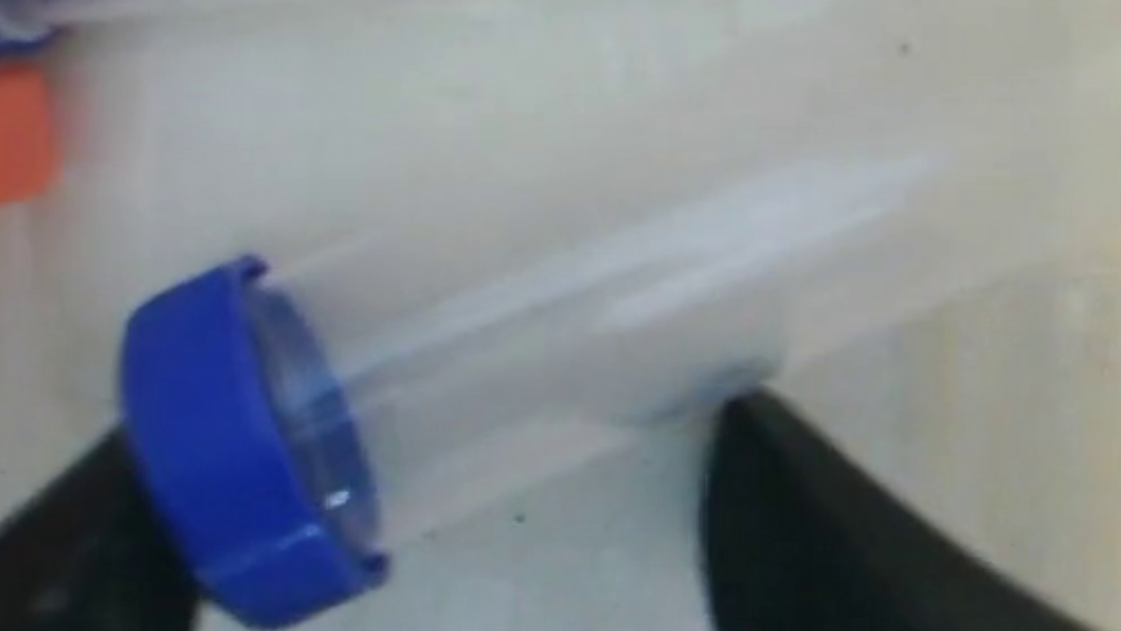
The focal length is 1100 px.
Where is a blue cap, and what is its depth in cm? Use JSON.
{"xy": [243, 441], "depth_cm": 9.3}
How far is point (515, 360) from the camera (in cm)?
12.6
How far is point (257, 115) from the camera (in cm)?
12.4
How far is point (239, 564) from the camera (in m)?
0.094
